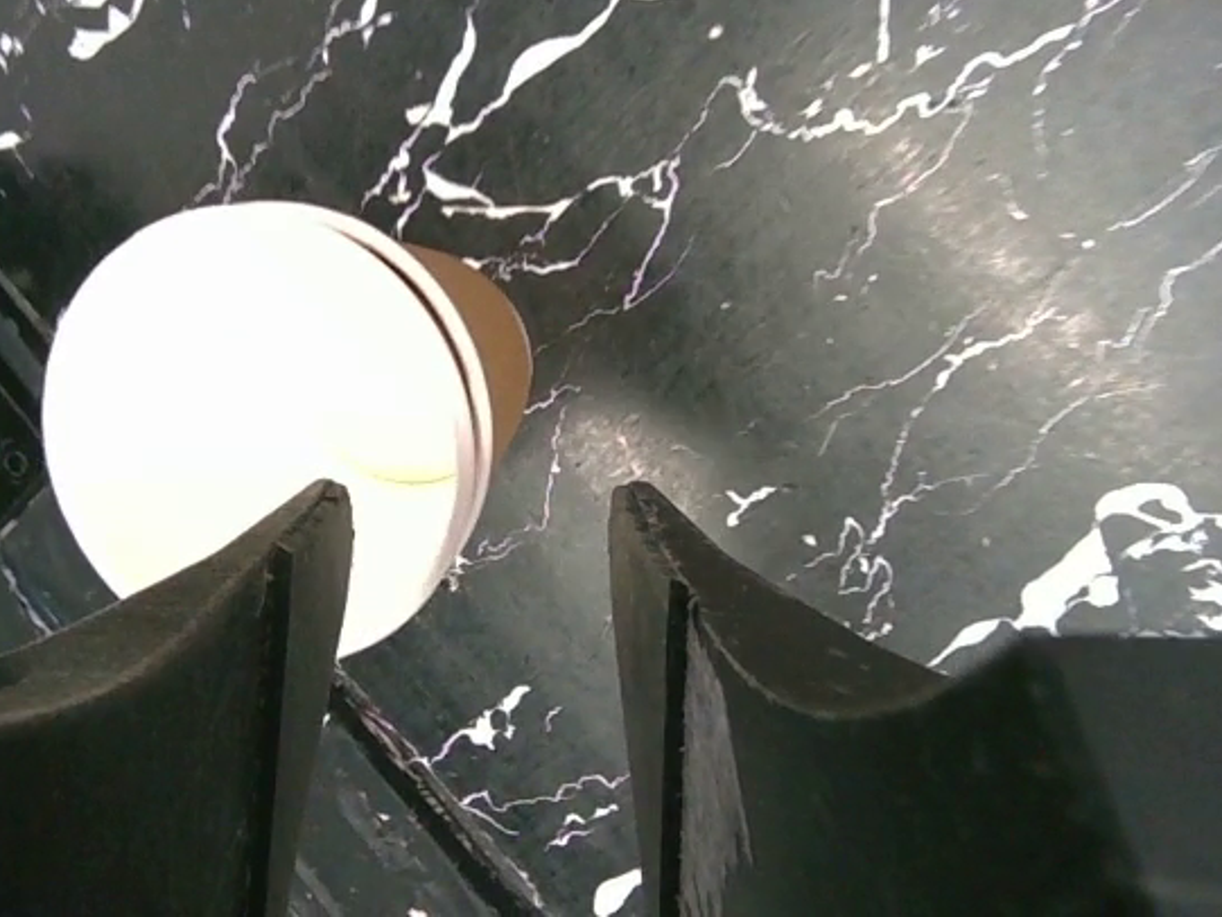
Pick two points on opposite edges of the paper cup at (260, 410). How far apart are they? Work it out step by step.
True size ≈ 9.0 cm
Endpoints: (51, 355), (492, 473)
Size in the image = √((492 − 51)² + (473 − 355)²) = 457 px
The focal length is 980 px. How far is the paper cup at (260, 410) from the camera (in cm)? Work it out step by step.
Distance = focal length × true size ÷ size in the image = 980 × 9.0 ÷ 457 = 19.3 cm
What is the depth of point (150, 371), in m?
0.19
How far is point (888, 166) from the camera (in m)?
0.25
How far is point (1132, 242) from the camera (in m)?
0.24
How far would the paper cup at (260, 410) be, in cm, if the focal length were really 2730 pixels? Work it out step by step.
Distance = focal length × true size ÷ size in the image = 2730 × 9.0 ÷ 457 = 53.8 cm
